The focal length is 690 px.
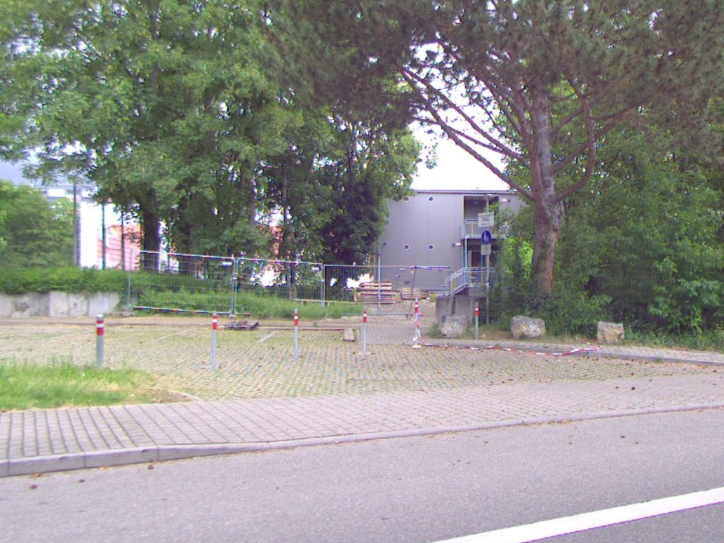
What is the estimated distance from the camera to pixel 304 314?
957 inches

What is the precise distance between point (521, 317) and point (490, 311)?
3.75m

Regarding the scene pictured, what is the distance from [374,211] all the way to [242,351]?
92.2ft

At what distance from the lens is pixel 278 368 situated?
462 inches

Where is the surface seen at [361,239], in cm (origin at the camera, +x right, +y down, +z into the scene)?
(6, -180, 4124)

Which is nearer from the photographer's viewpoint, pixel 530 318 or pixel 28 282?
pixel 530 318

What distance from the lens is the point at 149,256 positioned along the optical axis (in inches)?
1191

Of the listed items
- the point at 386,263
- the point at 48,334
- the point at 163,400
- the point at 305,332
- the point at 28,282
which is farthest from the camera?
the point at 386,263

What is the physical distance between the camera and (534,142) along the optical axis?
18.3 metres

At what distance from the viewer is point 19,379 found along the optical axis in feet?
30.0

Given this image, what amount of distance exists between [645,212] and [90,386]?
14.7 meters

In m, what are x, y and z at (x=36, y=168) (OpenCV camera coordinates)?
(-9.99, -3.04, 22.26)

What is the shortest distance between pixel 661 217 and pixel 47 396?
15033 mm

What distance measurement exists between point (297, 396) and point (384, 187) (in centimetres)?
3207

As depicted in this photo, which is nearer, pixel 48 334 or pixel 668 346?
pixel 668 346

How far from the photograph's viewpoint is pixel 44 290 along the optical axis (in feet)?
76.5

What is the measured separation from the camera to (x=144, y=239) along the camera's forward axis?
3010cm

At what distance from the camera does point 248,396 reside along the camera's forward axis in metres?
8.89

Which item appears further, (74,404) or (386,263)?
(386,263)

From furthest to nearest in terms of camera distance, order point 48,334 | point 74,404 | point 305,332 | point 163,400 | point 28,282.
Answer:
1. point 28,282
2. point 305,332
3. point 48,334
4. point 163,400
5. point 74,404

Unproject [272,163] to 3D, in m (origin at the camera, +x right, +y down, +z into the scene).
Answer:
(-4.92, -5.80, 39.34)

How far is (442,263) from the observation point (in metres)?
49.6

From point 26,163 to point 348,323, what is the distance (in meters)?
11.0
